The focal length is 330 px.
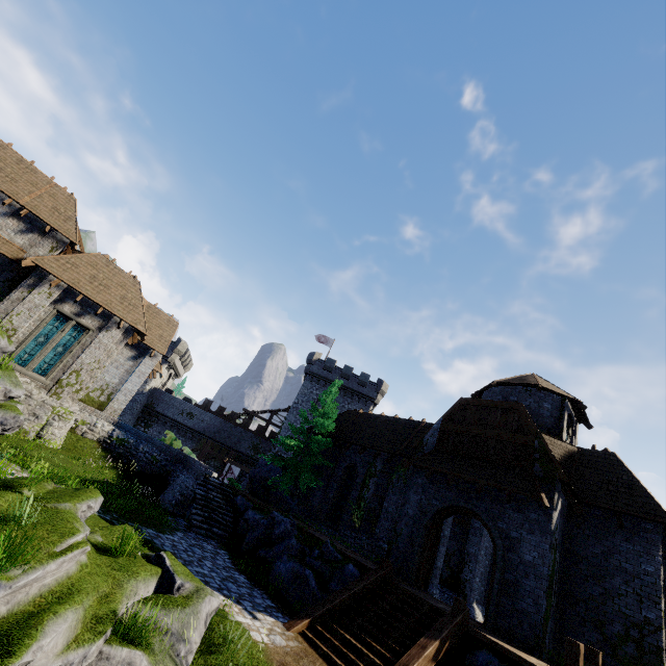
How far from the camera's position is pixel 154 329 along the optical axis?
25.9m

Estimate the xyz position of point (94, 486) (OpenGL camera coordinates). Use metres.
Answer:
(-10.10, -6.49, -14.09)

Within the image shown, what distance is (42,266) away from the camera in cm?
1844

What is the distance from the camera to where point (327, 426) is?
2339 centimetres

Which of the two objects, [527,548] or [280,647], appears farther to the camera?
[527,548]

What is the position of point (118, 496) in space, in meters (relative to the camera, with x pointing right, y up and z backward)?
(-9.73, -7.42, -15.08)

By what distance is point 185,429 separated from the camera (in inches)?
1690

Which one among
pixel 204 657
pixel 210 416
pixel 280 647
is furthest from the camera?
pixel 210 416

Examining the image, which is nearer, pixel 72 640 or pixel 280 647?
pixel 72 640

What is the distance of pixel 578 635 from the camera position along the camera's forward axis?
496 inches

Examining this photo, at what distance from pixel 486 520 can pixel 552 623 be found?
13.0ft

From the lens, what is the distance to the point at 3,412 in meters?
12.7

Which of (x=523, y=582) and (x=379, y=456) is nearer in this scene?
(x=523, y=582)

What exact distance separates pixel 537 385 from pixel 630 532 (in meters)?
7.59

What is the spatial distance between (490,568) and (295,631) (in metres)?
18.0

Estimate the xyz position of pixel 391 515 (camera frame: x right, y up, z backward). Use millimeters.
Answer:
(3437, -10677, -19469)

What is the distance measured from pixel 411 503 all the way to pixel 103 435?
62.0 feet

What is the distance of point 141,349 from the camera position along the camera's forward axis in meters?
24.8

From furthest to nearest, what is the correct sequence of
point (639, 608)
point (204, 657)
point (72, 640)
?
1. point (639, 608)
2. point (204, 657)
3. point (72, 640)

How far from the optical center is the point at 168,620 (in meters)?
7.11

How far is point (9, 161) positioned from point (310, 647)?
30.1m

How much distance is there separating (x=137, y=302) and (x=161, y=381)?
2736cm

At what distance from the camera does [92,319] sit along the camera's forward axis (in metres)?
20.4
